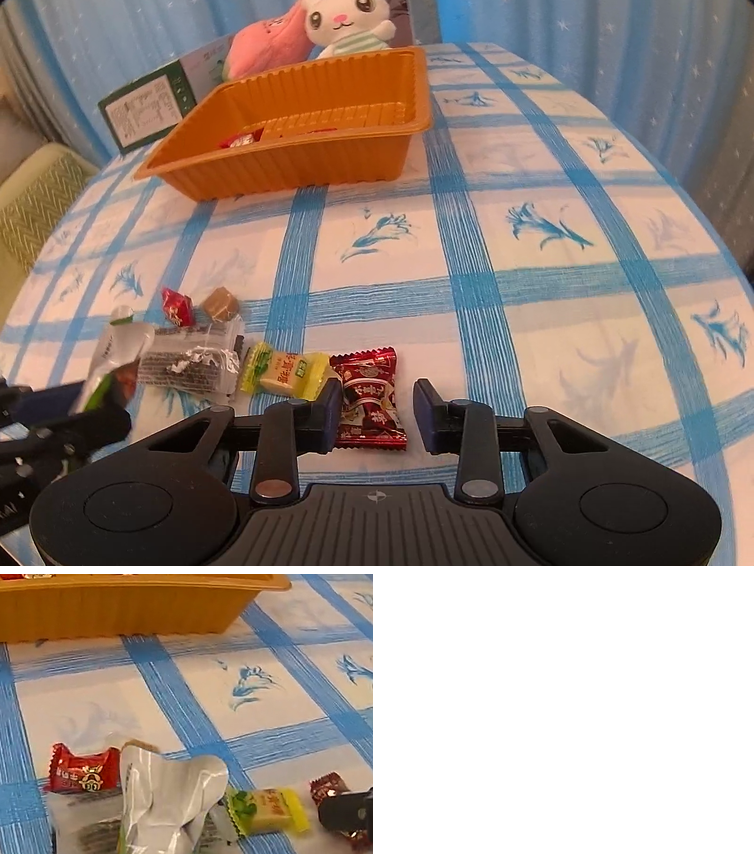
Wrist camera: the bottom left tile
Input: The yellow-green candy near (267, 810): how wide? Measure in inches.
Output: About 1.0 inches
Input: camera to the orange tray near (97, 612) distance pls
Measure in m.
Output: About 0.325 metres
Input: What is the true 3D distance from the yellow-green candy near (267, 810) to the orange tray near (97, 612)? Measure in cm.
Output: About 18.6 centimetres
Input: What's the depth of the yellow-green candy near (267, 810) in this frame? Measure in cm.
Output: About 24.4 centimetres
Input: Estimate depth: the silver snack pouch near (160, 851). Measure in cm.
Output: About 15.2 centimetres
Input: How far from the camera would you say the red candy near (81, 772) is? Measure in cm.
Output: About 23.7 centimetres
